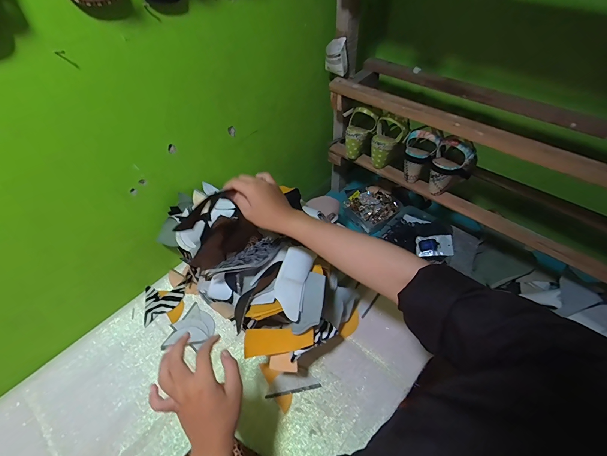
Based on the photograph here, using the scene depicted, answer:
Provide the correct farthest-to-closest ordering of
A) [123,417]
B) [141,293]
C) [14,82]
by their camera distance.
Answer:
[141,293], [123,417], [14,82]

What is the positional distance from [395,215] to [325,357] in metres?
0.54

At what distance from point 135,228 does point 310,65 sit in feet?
1.97

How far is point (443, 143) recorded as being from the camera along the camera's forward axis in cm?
69.3

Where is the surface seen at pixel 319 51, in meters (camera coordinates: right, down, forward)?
(0.040, -0.458, 0.761)

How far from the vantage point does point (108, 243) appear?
63.8 cm

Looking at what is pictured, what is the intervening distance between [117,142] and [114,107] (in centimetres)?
6.3

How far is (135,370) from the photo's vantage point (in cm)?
62.7

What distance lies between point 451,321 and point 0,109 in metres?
0.63

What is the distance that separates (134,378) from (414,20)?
1.19 meters

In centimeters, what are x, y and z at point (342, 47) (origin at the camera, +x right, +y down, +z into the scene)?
(9.7, -45.3, 73.6)

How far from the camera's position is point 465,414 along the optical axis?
0.842 feet

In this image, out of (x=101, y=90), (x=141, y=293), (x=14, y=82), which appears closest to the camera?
(x=14, y=82)

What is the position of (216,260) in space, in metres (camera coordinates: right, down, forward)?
(-0.173, 0.064, 0.584)

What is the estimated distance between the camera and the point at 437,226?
922 mm

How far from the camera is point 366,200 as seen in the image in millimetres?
1001

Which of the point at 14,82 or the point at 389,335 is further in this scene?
the point at 389,335

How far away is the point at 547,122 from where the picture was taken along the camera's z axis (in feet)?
2.03

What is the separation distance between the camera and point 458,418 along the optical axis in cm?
25.9

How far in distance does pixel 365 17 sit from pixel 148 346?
1.02 meters

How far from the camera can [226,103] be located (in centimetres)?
66.6

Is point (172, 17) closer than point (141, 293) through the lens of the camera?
Yes

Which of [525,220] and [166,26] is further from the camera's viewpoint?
[525,220]
